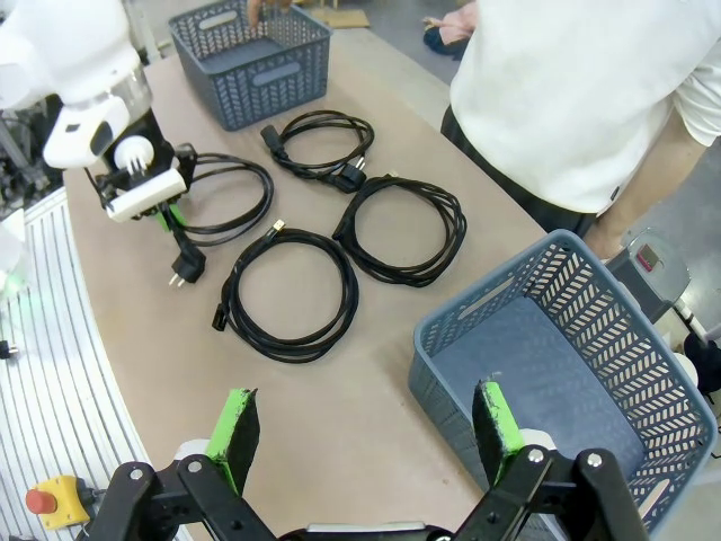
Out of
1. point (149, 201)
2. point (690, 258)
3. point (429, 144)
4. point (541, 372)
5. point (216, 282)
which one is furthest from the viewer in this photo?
point (690, 258)

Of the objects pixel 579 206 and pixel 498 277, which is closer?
pixel 498 277

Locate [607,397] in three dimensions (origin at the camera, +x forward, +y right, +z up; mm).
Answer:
(431, 308, -145)

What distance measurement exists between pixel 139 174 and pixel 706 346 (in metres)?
1.884

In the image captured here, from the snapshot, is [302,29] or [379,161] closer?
[379,161]

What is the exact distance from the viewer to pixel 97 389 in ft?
1.809

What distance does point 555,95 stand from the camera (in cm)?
45.4

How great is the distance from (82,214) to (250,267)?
1.062ft

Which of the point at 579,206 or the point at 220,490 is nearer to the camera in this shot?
the point at 220,490

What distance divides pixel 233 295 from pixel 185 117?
1.308ft

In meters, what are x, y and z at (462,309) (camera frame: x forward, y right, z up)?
(0.382, 0.097, -0.027)

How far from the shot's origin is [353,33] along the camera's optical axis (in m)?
2.666

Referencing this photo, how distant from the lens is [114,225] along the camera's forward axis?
21.07 inches

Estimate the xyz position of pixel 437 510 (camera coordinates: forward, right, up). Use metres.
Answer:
(0.375, 0.080, -0.239)

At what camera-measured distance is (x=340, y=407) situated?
42.7cm

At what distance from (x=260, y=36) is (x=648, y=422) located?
0.997 m

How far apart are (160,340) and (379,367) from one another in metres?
0.266

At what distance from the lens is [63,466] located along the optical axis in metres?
0.484

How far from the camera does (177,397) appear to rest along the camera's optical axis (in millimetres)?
422

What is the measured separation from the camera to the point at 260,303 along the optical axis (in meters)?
0.483

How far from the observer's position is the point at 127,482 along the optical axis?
0.263ft

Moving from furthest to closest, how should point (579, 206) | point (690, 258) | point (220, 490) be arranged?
point (690, 258), point (579, 206), point (220, 490)

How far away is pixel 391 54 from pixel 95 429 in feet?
9.022
